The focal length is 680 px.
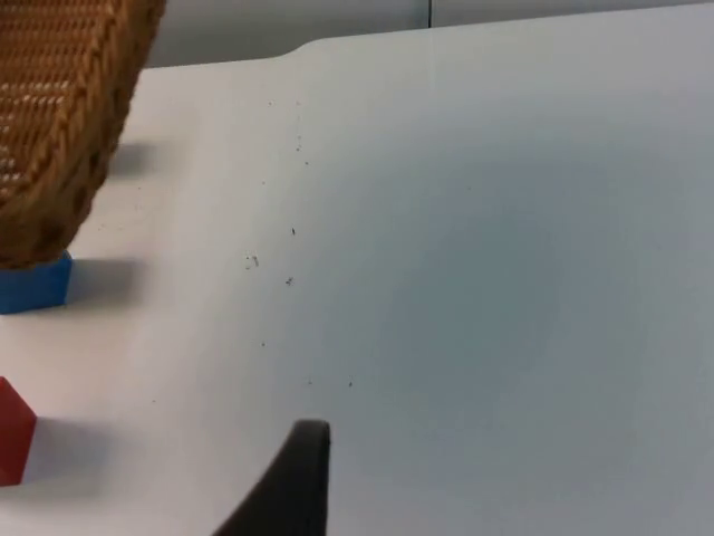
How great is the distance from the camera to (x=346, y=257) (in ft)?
1.763

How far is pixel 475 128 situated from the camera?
24.82 inches

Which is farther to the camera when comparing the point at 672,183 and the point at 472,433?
the point at 672,183

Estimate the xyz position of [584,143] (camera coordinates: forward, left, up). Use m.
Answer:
(0.605, -0.201, 0.127)

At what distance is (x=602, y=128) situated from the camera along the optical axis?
2.019 feet

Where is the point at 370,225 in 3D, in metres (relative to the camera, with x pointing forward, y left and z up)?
(0.558, -0.012, 0.052)

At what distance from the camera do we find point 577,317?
48.2cm

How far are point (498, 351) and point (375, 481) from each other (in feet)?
0.413

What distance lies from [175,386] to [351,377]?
122 mm

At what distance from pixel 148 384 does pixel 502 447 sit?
0.792 ft

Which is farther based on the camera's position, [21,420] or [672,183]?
[672,183]

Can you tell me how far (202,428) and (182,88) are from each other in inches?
16.00

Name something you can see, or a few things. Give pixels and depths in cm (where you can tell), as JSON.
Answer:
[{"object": "basket", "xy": [61, 112]}, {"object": "blue cube", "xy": [35, 284], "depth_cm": 50.6}]

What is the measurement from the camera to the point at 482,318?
19.19 inches

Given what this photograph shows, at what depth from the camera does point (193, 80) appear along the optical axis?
71.9 centimetres

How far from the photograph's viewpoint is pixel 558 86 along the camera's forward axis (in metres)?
0.662

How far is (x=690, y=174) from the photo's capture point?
1.863ft

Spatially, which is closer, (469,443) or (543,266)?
(469,443)
